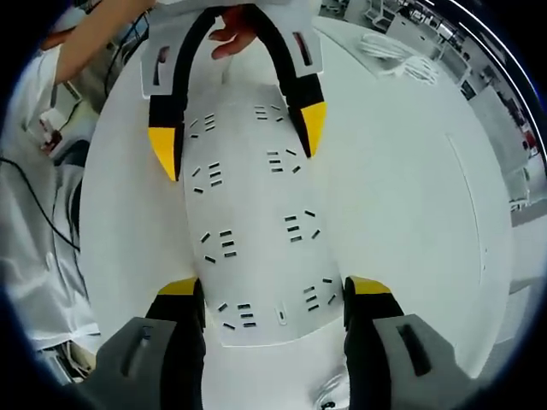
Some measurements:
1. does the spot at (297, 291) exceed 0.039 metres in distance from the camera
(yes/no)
yes
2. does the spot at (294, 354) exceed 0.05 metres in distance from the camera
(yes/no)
yes
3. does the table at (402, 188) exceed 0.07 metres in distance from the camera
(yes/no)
yes
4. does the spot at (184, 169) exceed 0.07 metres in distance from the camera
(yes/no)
yes
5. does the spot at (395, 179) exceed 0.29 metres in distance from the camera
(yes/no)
no
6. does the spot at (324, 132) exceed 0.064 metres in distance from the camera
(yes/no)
yes
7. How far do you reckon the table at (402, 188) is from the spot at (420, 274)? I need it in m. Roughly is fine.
0.10 metres
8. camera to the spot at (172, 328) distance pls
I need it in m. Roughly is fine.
0.05 metres
